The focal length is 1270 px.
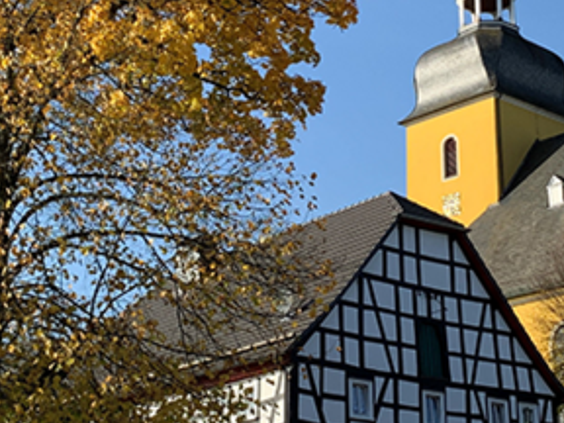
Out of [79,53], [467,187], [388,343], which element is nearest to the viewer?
[79,53]

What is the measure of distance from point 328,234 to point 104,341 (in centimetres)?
1693

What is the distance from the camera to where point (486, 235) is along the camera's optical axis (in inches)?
1863

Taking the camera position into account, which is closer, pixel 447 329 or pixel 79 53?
pixel 79 53

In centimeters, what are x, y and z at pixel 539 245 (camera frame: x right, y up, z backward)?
(894, -119, -4373)

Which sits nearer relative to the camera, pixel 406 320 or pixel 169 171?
pixel 169 171

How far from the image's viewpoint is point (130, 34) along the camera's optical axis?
12638mm

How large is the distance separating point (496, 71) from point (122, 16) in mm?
39757

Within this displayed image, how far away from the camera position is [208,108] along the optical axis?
14746 millimetres

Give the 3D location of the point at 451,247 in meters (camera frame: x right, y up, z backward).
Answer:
(3.84, -0.82, -28.63)

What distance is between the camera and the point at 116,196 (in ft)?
43.3

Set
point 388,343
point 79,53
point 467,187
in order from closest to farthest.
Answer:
point 79,53
point 388,343
point 467,187

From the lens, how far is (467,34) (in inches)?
2150

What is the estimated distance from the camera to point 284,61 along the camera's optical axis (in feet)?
50.3

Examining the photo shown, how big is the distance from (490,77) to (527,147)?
3.28 meters

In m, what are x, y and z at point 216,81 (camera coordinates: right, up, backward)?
(-0.76, 1.51, -14.92)

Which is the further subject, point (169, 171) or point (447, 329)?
point (447, 329)

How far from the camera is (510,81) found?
52.5 meters

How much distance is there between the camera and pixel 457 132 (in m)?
53.1

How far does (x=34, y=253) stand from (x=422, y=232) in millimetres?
16488

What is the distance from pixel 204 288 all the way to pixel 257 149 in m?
1.88

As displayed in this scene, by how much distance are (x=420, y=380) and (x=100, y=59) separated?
15579mm

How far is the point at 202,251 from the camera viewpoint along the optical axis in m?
13.5
